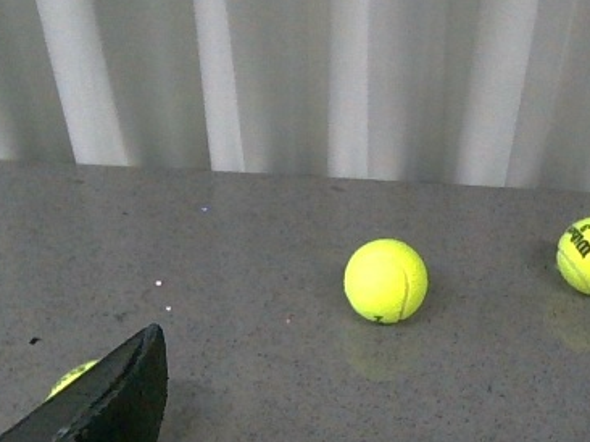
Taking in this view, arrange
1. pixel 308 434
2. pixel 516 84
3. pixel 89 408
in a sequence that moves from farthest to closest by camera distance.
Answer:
pixel 516 84 > pixel 308 434 > pixel 89 408

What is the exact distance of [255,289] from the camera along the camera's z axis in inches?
22.36

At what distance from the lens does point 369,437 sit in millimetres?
427

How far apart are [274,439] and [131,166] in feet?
1.435

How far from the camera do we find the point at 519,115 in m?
0.666

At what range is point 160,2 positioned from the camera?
0.679m

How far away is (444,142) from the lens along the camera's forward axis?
2.366 ft

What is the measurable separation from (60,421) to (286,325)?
0.453 metres

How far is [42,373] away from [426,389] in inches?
11.00

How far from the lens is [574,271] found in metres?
0.530

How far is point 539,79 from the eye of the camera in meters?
0.647

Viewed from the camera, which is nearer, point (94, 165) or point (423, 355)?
point (423, 355)

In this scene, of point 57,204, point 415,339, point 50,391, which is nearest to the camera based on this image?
point 50,391

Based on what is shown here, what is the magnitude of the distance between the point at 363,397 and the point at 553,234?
0.303 m

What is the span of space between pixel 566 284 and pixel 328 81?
32.1 centimetres

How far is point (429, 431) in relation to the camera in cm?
42.9

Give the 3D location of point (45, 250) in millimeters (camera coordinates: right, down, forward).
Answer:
(-230, 28, 626)

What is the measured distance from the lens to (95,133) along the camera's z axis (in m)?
0.757

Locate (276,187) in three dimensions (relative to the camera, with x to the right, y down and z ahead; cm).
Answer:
(-1.9, -3.7, 72.7)

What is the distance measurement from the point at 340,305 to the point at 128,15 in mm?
383

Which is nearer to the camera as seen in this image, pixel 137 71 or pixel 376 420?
pixel 376 420

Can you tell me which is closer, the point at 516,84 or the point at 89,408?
the point at 89,408

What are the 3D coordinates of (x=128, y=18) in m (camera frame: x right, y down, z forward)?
(-0.172, -0.211, 0.691)
